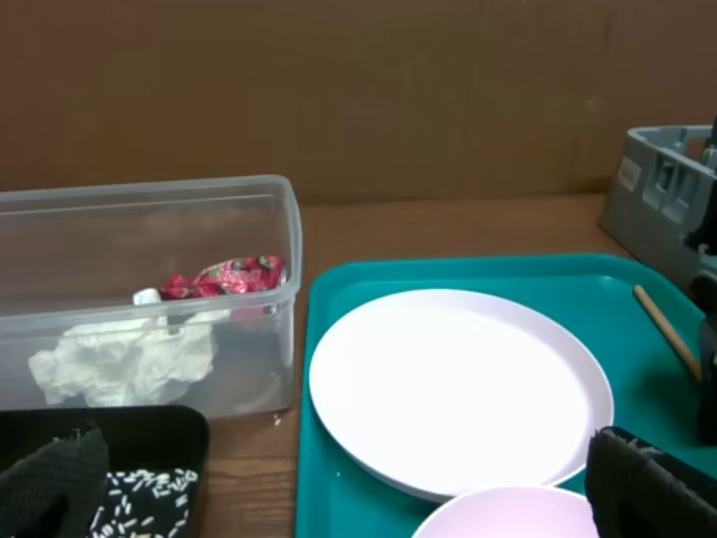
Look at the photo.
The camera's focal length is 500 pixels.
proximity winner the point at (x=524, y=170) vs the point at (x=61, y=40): point at (x=61, y=40)
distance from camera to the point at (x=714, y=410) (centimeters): 28.8
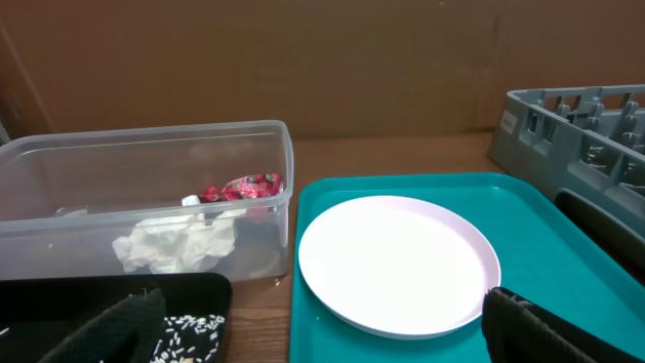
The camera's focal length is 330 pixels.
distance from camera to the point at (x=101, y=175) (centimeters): 42.2
